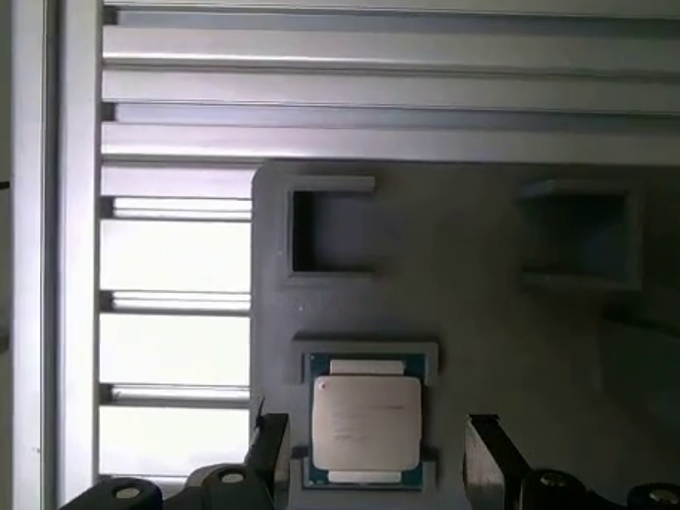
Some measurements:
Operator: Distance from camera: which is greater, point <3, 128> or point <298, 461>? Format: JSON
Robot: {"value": "point <3, 128>"}
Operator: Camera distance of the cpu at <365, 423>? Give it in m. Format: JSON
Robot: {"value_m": 0.228}
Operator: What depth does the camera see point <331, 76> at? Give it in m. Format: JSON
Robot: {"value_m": 0.244}
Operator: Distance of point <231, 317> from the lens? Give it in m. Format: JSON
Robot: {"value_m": 0.247}
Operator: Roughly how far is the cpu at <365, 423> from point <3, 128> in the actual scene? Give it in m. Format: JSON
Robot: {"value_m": 1.101}
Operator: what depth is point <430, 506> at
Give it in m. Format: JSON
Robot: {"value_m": 0.245}
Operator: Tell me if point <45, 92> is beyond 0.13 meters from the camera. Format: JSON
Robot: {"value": true}
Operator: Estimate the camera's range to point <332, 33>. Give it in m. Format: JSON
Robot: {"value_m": 0.244}
